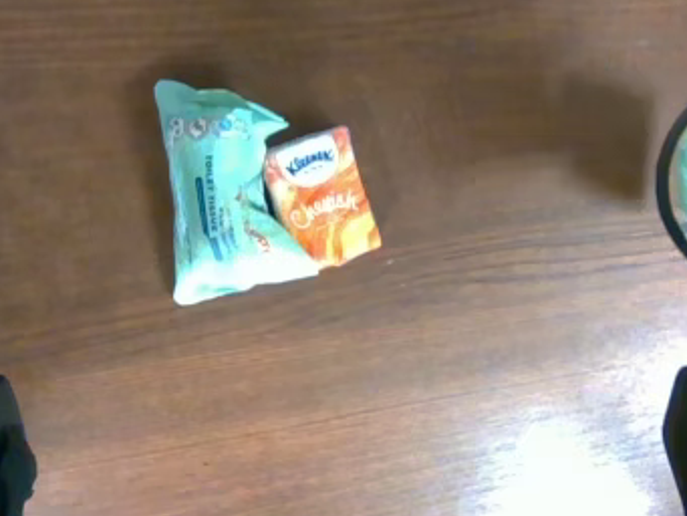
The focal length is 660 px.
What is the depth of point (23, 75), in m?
0.370
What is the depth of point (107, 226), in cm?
38.2
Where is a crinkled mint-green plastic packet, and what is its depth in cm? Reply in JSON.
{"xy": [236, 248], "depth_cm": 35.5}
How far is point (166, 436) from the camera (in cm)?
39.2
